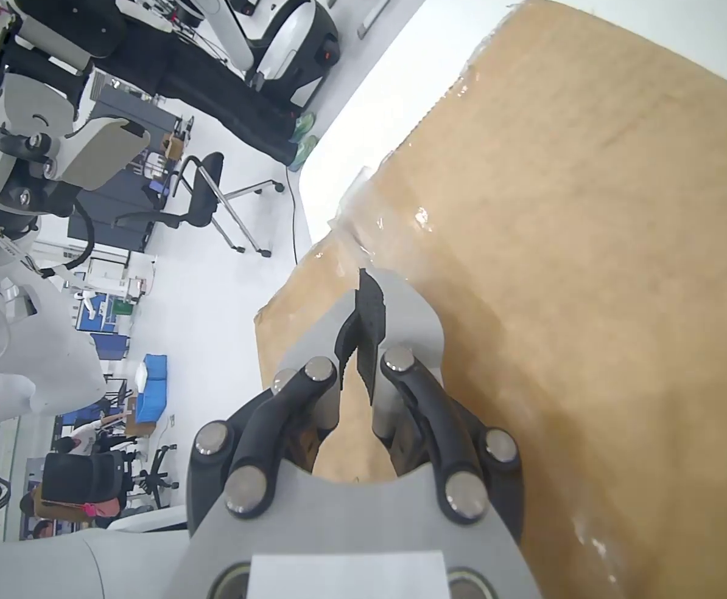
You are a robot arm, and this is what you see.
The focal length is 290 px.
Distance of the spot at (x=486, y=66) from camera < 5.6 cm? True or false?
false
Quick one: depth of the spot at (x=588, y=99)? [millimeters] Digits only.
79
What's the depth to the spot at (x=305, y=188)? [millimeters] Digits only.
517
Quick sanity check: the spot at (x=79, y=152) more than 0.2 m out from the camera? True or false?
false
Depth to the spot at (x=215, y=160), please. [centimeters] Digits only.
156.3
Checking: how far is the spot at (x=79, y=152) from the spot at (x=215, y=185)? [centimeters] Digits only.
169.1
